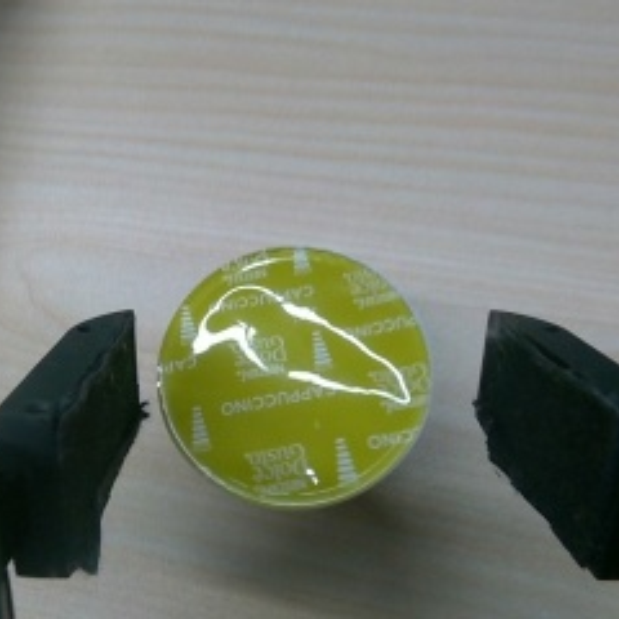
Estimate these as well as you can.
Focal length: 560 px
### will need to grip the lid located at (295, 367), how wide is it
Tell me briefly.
Close to 1.8 in.

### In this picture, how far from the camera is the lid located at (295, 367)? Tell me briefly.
Roughly 4.3 in.

